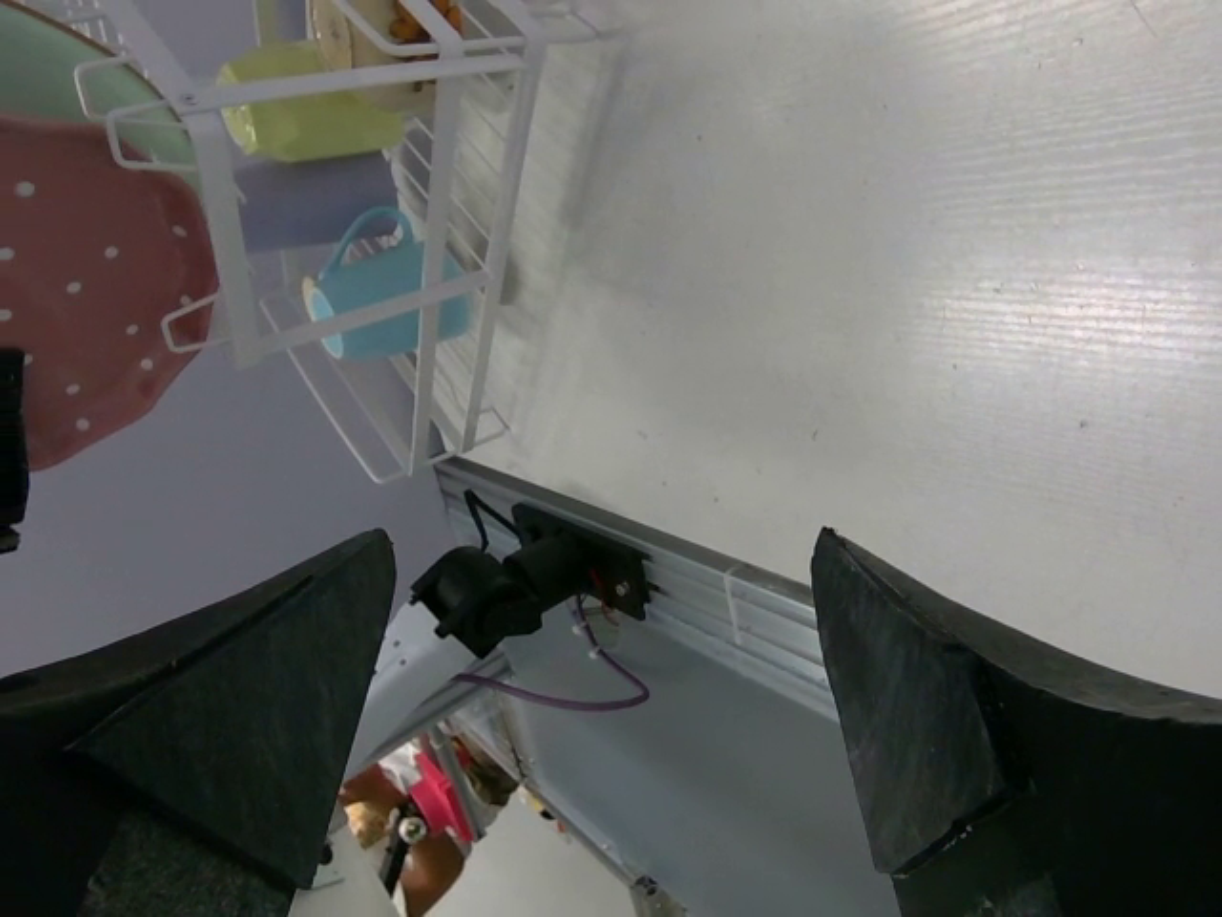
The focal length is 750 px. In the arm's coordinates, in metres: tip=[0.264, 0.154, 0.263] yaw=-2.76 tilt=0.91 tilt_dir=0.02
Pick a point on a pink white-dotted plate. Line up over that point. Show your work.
Pink white-dotted plate: at (104, 243)
Spot straight below the gripper: (1129, 266)
Offset right in the picture ≈ -0.358 m
Offset up in the picture ≈ -0.019 m (measured parallel to the ground, though from here the point appears above the landing spot)
Picture right, in the arm's axes = (cos(yaw), sin(yaw)) = (cos(-2.76), sin(-2.76)) = (-0.928, -0.372)
Picture up, in the arm's axes = (-sin(yaw), cos(yaw)) = (0.372, -0.928)
Move = offset right · picture right + offset up · picture up = -0.358 · (-0.928, -0.372) + (-0.019) · (0.372, -0.928) = (0.325, 0.151) m
New position = tip + move = (0.264, 0.154) + (0.325, 0.151) = (0.589, 0.305) m
Length of the move = √(0.325² + 0.151²) = 0.358 m
Lined up before the move (within 0.02 m)? 0.358 ≥ 0.02, so no
